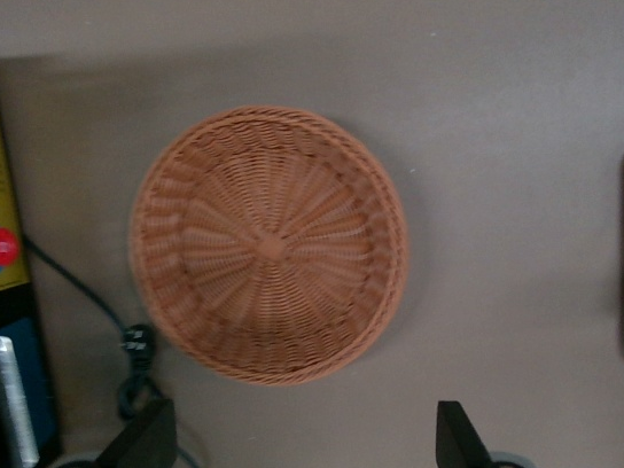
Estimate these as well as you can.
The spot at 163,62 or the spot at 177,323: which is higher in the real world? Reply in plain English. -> The one that's higher is the spot at 177,323.
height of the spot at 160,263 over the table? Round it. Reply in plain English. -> The spot at 160,263 is 4 centimetres above the table.
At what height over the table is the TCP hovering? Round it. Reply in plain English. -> The tool tip's height over the table is 36 centimetres.
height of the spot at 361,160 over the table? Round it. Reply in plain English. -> The spot at 361,160 is 6 centimetres above the table.
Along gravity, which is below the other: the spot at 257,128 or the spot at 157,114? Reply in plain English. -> Of the spot at 257,128 and the spot at 157,114, the spot at 157,114 is lower.
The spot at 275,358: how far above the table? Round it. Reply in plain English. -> Measured up from the table, the spot at 275,358 is at 3 centimetres.
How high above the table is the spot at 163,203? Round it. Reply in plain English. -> Relative to the table, the height of the spot at 163,203 is 4 centimetres.
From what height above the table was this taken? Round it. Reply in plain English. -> The lens's height over the table is 51 centimetres.
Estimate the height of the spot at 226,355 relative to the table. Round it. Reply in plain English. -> Relative to the table, the height of the spot at 226,355 is 4 centimetres.
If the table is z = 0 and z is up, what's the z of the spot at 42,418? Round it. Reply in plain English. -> Relative to the table, the height of the spot at 42,418 is 4 centimetres.
